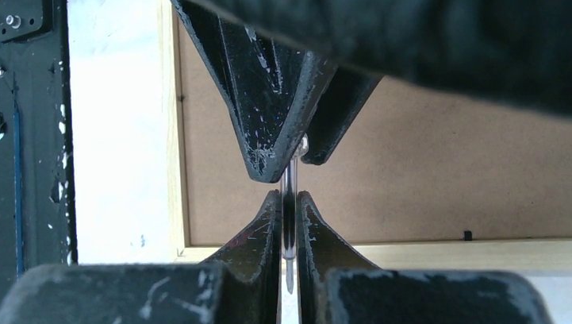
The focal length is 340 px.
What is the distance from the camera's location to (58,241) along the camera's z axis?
1.095 ft

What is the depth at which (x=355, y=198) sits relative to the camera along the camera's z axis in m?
0.228

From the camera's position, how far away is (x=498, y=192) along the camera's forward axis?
19.8 centimetres

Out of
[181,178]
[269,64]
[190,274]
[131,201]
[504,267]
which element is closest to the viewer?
[190,274]

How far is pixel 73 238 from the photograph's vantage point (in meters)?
0.328

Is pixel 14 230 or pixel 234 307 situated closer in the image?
pixel 234 307

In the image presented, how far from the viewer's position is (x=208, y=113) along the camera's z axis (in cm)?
27.2

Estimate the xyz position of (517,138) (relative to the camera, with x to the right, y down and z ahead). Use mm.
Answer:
(137, -14, 195)

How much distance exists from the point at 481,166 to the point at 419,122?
0.045m

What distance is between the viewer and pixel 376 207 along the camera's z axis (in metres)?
0.223

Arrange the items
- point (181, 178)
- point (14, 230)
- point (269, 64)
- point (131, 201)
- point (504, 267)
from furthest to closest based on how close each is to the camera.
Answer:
point (14, 230), point (131, 201), point (181, 178), point (504, 267), point (269, 64)

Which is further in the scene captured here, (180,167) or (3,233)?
(3,233)

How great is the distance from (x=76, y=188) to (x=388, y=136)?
28.7 centimetres

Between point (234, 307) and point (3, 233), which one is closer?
point (234, 307)

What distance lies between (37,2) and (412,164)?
0.382 metres

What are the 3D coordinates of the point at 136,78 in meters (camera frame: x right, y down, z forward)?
(-0.132, -0.074, 0.306)

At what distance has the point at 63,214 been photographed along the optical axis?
33.3 cm

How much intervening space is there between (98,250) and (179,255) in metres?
0.092

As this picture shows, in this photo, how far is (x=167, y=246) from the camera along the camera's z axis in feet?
0.949

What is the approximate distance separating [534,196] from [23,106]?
44.6cm

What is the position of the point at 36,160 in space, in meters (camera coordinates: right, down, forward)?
(-0.245, -0.001, 0.346)

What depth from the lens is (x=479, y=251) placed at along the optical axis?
19.5 cm

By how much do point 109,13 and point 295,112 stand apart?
0.308 meters
